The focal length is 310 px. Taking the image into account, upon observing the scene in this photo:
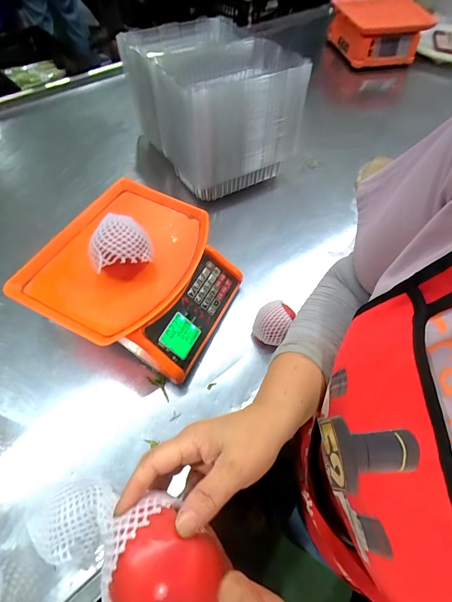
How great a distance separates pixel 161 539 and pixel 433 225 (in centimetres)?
28.6

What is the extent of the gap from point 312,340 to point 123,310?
0.883ft

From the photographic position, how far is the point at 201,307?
0.538 metres

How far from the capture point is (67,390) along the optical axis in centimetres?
50.7

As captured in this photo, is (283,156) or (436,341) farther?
(283,156)

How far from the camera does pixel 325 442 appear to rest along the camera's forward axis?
29.4 centimetres

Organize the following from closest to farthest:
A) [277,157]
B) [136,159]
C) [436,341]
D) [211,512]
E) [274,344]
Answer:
[436,341], [211,512], [274,344], [277,157], [136,159]

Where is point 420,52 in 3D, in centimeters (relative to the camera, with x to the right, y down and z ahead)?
(68.1, -86.8, 109.7)

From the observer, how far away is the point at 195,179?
699 mm

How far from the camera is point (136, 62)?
0.648 meters

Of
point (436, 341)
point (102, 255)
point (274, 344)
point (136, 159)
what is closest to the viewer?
point (436, 341)

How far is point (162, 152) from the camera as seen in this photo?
30.17 inches

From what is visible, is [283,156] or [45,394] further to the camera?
[283,156]

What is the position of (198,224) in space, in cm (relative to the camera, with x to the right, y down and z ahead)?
(-4.7, -13.3, 54.4)

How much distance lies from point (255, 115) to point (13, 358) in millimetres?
610

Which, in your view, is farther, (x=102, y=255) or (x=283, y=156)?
(x=283, y=156)

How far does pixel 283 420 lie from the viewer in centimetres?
27.7

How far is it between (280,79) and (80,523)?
751 millimetres

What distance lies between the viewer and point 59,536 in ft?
1.201

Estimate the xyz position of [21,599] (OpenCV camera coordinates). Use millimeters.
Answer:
(-243, 354, 372)

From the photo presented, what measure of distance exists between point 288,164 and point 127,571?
794 millimetres

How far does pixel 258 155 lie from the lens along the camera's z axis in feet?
2.223

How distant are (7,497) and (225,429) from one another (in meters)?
0.382
